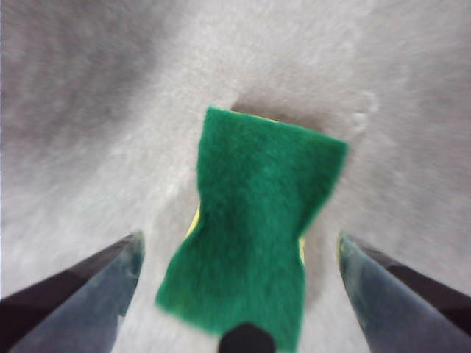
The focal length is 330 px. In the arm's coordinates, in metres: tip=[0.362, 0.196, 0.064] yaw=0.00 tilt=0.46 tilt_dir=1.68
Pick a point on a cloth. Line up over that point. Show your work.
Cloth: at (255, 228)
Where the gripper would land: (242, 235)
Error right in the image ≈ 0.005 m
Error up in the image ≈ 0.003 m
Image right, in the arm's axes = (cos(yaw), sin(yaw)) = (cos(0.00), sin(0.00)) = (1.000, 0.000)
Image up, in the arm's axes = (-sin(yaw), cos(yaw)) = (0.000, 1.000)
Move = error right × image right + error up × image up = 0.005 × (1.000, 0.000) + 0.003 × (0.000, 1.000) = (0.005, 0.003) m
New position = tip + move = (0.362, 0.196) + (0.005, 0.003) = (0.367, 0.199) m
Distance to move = √(0.005² + 0.003²) = 0.006 m
Lined up to begin with (within 0.02 m)? 0.006 < 0.02, so yes
